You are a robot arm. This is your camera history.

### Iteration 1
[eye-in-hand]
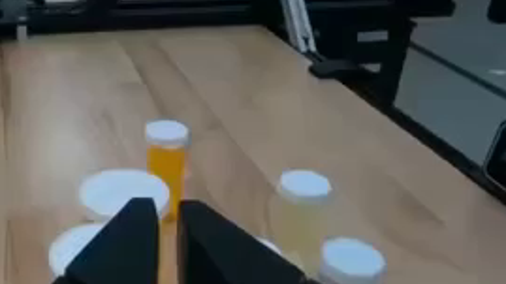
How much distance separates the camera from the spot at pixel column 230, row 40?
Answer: 71.9 cm

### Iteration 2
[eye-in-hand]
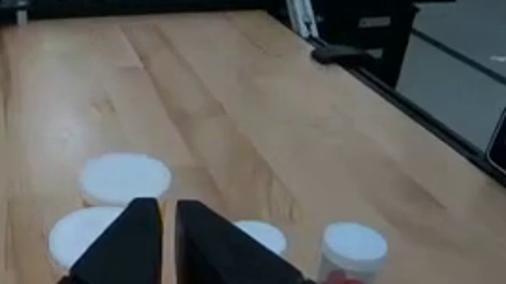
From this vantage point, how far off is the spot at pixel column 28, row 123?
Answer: 45.9 cm
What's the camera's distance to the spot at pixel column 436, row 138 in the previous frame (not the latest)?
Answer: 53.2 cm
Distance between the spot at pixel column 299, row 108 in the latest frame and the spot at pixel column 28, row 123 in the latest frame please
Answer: 22.7 cm
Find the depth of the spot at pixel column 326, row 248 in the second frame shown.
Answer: 27.9 cm
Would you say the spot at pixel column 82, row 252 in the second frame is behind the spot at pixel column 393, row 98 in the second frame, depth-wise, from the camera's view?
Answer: no
